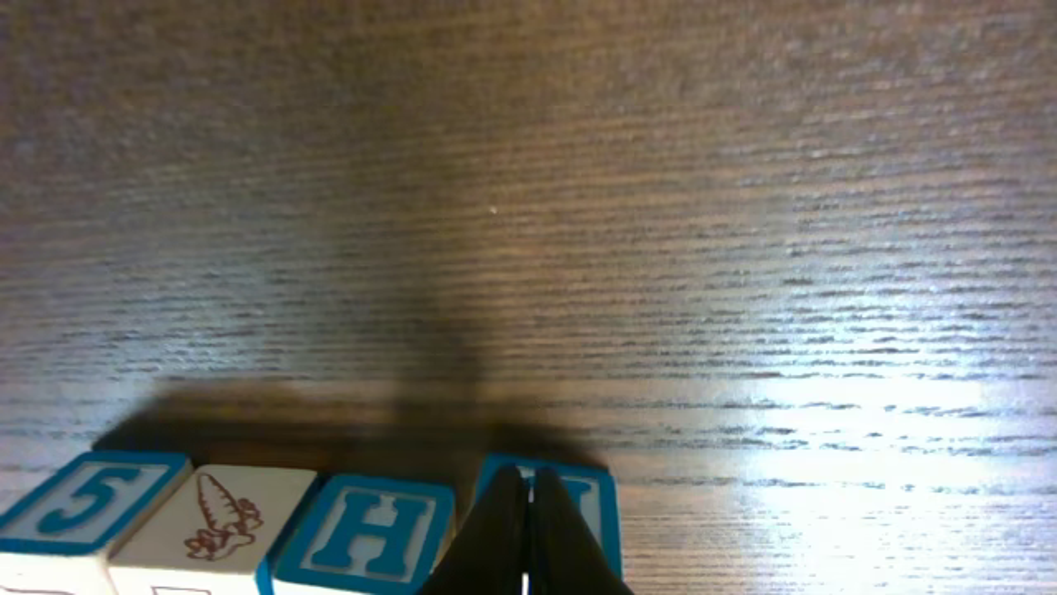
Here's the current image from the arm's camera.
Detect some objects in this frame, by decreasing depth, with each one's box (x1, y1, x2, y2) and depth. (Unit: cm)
- white and blue letter block: [274, 474, 454, 595]; 10.9 cm
- white and blue letter block: [0, 451, 190, 595]; 10.6 cm

